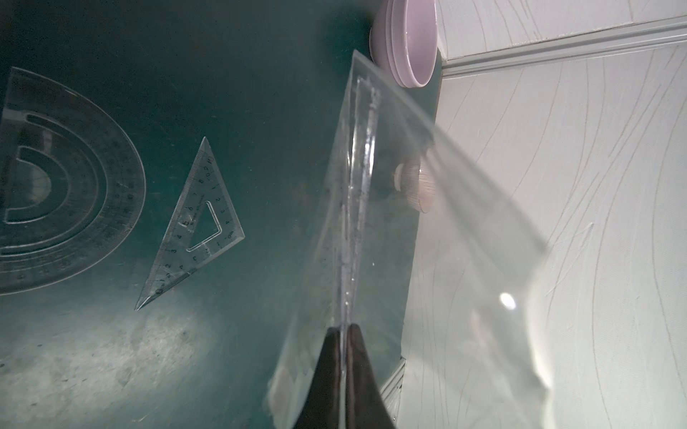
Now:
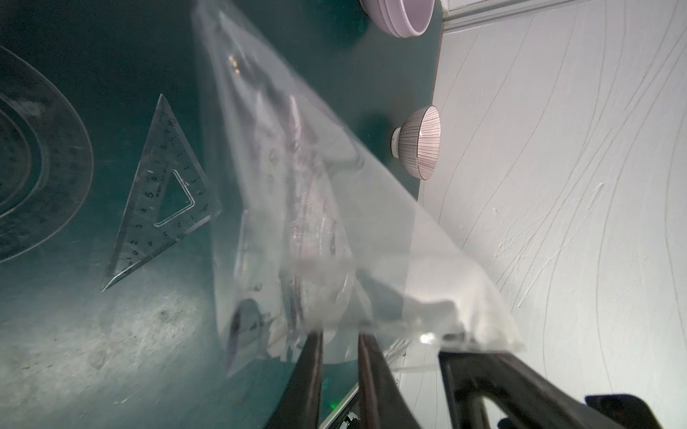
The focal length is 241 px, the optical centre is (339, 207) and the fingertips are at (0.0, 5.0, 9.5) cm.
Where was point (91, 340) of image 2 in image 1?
[121, 356]
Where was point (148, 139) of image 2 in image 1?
[190, 175]
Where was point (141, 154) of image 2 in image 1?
[183, 188]
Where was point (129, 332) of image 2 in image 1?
[154, 350]
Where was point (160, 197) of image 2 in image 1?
[194, 225]
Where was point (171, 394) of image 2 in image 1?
[182, 415]
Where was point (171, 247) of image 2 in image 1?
[198, 271]
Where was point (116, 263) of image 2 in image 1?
[151, 284]
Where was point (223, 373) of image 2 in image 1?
[231, 398]
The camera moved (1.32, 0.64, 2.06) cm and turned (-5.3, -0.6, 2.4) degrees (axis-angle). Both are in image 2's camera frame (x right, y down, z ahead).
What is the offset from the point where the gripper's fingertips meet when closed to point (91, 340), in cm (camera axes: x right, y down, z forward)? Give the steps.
In image 1: (121, 356)
Lens distortion: small
Corrected for the turn = (121, 356) rotated by (5.3, 0.6, -2.4) degrees = (142, 334)
Shift in x = 142 − 91 = 51 px
Pixels from centre = 142 − 339 = -197 px
Depth = (focal length × move right − pixels from centre × move ahead) / shift = (241 × 1.32 − (-197) × 2.06) / 51 = (318.12 − (-405.82)) / 51 = 723.94 / 51 = 14.2 cm
Right of the camera ≈ -14.7 cm
Down from the camera ≈ 7.4 cm
From the fingertips = (right, down, depth) − fingertips = (-14.7, 7.4, 14.2) − (0.0, 5.0, 9.5) = (-14.7, 2.4, 4.7) cm
Between the fingers? no
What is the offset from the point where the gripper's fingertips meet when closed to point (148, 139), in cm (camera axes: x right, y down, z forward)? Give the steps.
In image 1: (190, 175)
Lens distortion: small
Corrected for the turn = (190, 175) rotated by (5.3, 0.6, -2.4) degrees = (190, 159)
Shift in x = 190 − 148 = 42 px
Pixels from centre = 190 − 339 = -149 px
Depth = (focal length × move right − pixels from centre × move ahead) / shift = (241 × 1.32 − (-149) × 2.06) / 42 = (318.12 − (-306.94)) / 42 = 625.06 / 42 = 14.9 cm
Right of the camera ≈ -11.8 cm
Down from the camera ≈ -3.9 cm
From the fingertips = (right, down, depth) − fingertips = (-11.8, -3.9, 14.9) − (0.0, 5.0, 9.5) = (-11.8, -8.9, 5.4) cm
Between the fingers? no
